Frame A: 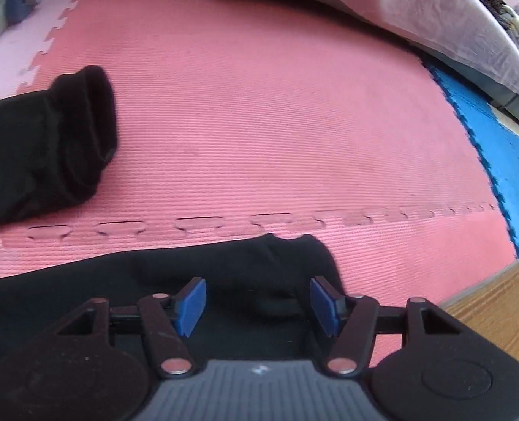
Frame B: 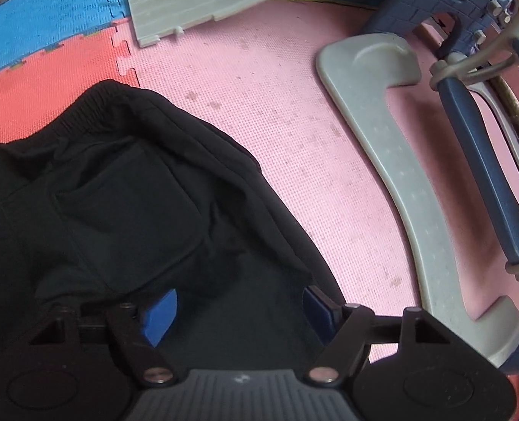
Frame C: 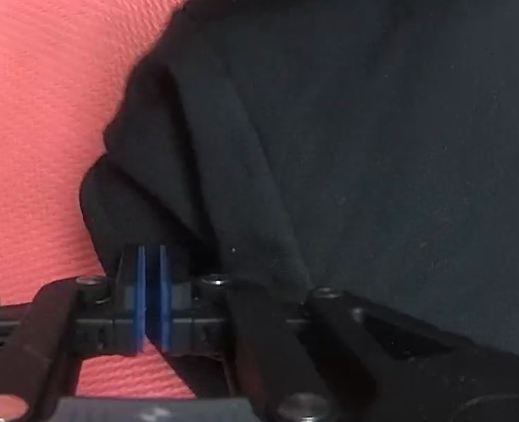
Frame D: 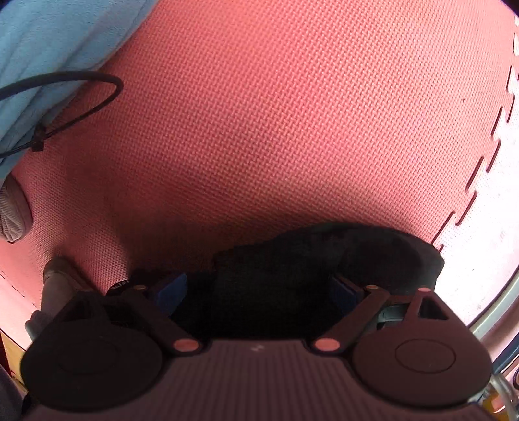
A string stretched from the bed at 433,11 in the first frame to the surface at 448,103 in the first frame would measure 260 millimetres.
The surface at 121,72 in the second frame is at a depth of 338 millimetres.
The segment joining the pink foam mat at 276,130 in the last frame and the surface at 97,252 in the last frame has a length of 231 millimetres.
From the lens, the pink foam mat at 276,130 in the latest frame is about 170 millimetres away.
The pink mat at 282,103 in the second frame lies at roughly 385 millimetres from the camera.
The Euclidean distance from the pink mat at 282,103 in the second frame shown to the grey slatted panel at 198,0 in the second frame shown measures 232 millimetres.
